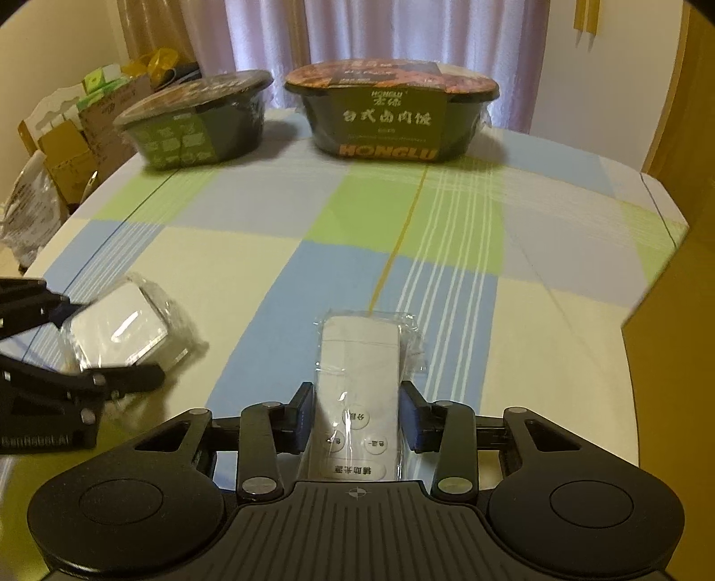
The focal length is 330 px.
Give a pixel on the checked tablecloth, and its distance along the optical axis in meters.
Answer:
[313, 250], 0.234 meters

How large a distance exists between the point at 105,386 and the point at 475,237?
0.255 metres

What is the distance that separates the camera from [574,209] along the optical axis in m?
0.261

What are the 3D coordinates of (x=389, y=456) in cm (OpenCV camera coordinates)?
(1.3, 5.4, 11.1)

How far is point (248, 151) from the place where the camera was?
341mm

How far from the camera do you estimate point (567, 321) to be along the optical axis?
186 mm

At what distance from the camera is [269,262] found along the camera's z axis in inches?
9.06

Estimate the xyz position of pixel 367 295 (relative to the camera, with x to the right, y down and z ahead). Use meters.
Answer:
(0.009, -0.007, 0.207)

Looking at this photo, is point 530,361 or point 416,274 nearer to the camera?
point 530,361

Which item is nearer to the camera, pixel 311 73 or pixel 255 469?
pixel 255 469

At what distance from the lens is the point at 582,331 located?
0.590ft

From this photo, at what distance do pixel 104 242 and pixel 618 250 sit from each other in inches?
19.37

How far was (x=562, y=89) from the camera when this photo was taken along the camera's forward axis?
0.802 m

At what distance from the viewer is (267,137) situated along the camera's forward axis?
1.209 feet

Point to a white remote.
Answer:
(358,402)

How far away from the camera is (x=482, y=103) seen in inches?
9.54

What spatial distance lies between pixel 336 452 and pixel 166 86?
1366 millimetres

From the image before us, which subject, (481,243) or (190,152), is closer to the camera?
(481,243)

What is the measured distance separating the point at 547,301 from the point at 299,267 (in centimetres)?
17.1
